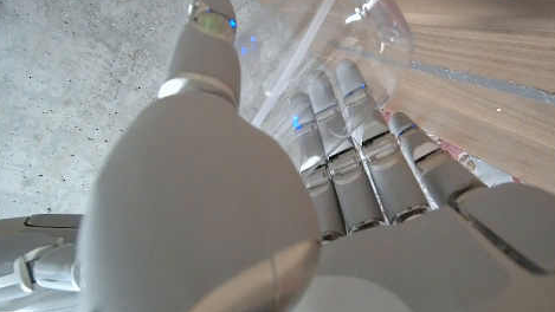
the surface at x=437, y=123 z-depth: 45 cm
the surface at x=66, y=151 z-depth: 73 cm
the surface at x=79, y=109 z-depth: 70 cm
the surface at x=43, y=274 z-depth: 16 cm
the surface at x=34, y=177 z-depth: 73 cm
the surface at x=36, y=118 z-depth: 68 cm
